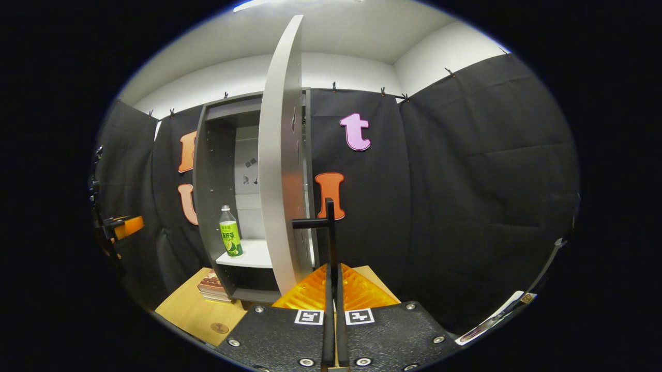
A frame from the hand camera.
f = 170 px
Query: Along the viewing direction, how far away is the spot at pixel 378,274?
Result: 100.1cm
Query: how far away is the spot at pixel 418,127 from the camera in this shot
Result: 92.4cm
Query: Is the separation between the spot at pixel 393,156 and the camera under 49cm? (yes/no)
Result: no
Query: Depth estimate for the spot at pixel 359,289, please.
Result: 8.9cm
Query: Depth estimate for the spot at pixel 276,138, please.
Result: 10.0cm
